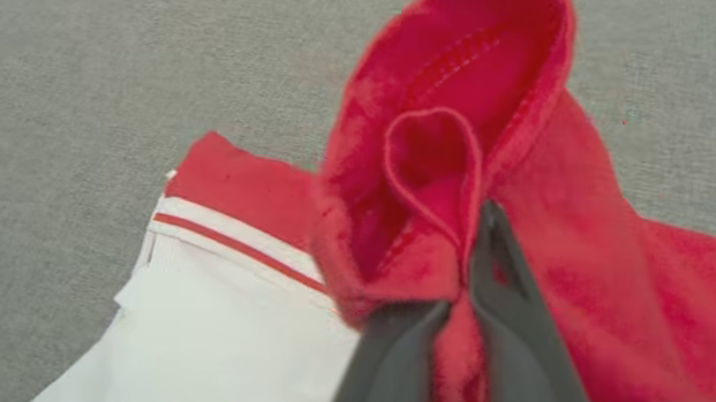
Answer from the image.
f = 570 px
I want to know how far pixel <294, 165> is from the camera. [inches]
10.7 inches
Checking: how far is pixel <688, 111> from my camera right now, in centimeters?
24.5 centimeters
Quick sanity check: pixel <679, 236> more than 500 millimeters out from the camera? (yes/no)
No
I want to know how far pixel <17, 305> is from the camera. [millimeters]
269 millimeters
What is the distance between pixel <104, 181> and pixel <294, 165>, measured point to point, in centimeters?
9.5 centimeters
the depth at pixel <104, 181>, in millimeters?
293 millimeters
